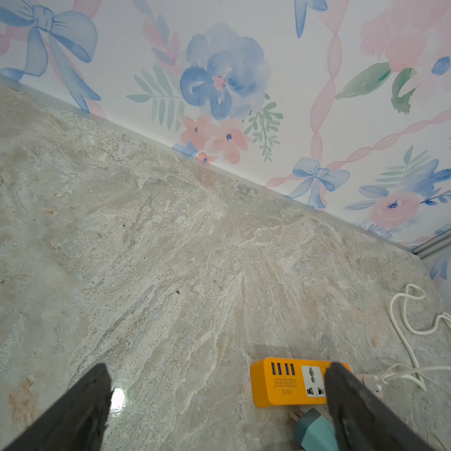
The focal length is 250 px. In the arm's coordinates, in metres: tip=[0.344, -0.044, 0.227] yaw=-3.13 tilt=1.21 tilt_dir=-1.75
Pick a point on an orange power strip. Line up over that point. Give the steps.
Orange power strip: pixel (288, 381)
Going straight down, the gripper lands at: (119, 423)
Offset right in the picture ≈ 0.191 m
Offset up in the picture ≈ 0.044 m
Picture right, in the arm's axes = (cos(yaw), sin(yaw)) = (cos(-3.13), sin(-3.13)) = (-1.000, -0.012)
Picture up, in the arm's axes = (-sin(yaw), cos(yaw)) = (0.012, -1.000)
Move = offset right × picture right + offset up × picture up = 0.191 × (-1.000, -0.012) + 0.044 × (0.012, -1.000) = (-0.190, -0.046) m
Target = tip + move = (0.344, -0.044) + (-0.190, -0.046) = (0.154, -0.090) m
Distance to move = √((-0.190)² + (-0.046)²) = 0.195 m
Lined up already (within 0.02 m)? 0.195 ≥ 0.02, so no
